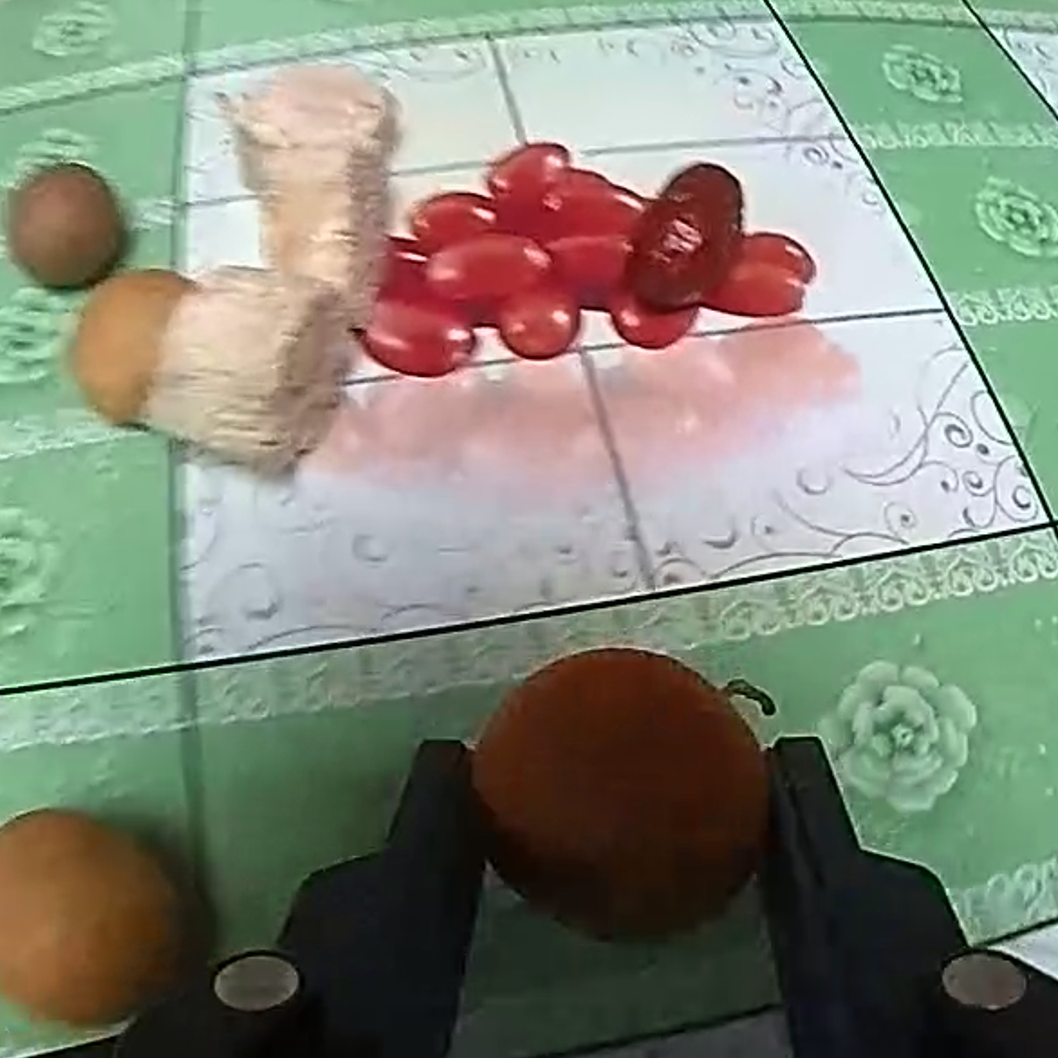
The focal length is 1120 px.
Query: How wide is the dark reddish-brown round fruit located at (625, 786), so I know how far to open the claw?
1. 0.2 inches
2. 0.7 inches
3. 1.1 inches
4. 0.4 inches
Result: 3
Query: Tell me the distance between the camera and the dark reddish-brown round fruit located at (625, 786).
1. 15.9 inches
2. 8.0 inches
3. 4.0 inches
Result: 3
